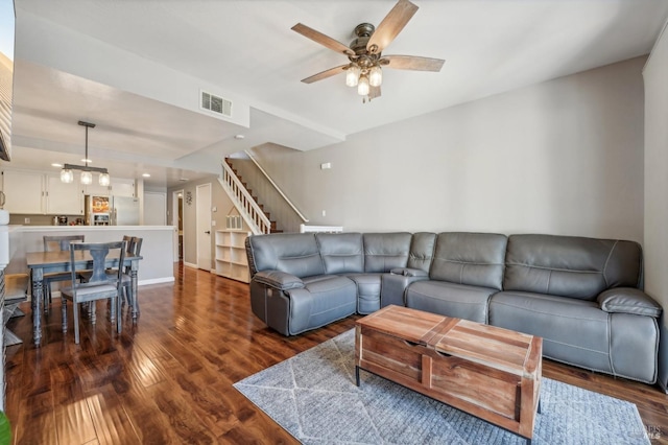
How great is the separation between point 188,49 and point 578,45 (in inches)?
136

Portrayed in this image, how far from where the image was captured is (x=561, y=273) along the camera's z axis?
265 cm

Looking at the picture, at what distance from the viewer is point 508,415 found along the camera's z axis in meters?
1.36

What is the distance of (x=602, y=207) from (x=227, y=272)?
586 cm

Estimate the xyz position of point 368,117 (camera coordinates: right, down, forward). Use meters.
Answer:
(0.52, -1.57, 4.10)

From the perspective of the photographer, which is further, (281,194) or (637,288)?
(281,194)

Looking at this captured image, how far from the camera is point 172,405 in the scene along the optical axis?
174 cm

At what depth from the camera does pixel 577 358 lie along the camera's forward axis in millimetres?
2145

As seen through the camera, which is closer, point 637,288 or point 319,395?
point 319,395

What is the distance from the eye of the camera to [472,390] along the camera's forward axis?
1453mm

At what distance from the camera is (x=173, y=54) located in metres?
2.50

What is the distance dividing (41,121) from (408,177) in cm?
477

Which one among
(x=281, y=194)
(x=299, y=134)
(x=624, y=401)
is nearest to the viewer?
(x=624, y=401)

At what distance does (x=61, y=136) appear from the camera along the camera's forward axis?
3.84 meters

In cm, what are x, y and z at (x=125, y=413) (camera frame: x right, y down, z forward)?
(-126, 116, 166)

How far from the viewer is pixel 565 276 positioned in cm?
262

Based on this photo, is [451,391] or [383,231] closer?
[451,391]

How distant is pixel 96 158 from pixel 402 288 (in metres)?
5.12

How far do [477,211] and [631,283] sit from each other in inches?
60.0

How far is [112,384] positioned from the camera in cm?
194

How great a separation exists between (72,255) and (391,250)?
11.7 ft

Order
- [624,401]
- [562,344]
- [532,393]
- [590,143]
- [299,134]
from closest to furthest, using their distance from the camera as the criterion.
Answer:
[532,393], [624,401], [562,344], [590,143], [299,134]

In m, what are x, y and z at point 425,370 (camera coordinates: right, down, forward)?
(0.53, 0.86, 1.59)
